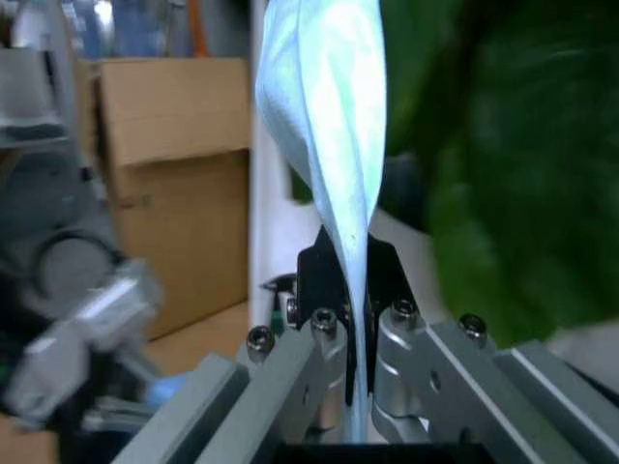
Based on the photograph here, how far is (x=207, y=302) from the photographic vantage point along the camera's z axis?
94.6cm

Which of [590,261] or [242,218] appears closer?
[590,261]

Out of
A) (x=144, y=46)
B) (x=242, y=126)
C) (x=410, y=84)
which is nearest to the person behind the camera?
(x=410, y=84)

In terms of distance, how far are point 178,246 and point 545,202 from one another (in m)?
0.81

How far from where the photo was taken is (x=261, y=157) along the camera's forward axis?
0.74m

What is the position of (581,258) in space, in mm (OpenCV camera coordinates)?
(232, 17, 256)

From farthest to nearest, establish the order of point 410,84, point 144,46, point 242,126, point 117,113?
point 144,46, point 242,126, point 117,113, point 410,84

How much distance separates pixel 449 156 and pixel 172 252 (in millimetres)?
737

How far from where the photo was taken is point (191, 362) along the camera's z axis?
2.744 ft

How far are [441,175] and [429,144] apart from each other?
0.03m

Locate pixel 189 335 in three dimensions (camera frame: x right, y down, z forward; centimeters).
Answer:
(-34.3, 22.8, 90.6)

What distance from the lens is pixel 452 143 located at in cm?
32.7

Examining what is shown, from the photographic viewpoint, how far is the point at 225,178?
87.0cm

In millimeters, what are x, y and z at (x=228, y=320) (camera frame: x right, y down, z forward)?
(-239, 204, 959)

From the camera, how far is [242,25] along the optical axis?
3.356ft

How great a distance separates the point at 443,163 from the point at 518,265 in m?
0.11

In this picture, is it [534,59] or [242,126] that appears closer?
[534,59]

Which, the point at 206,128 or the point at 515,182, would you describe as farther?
the point at 206,128

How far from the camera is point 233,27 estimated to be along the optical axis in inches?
39.91

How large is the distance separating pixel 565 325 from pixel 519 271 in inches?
1.95

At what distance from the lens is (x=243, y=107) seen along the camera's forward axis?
0.81m

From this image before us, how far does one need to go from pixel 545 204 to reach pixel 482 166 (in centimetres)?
6.2

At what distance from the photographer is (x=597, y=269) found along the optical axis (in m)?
0.25
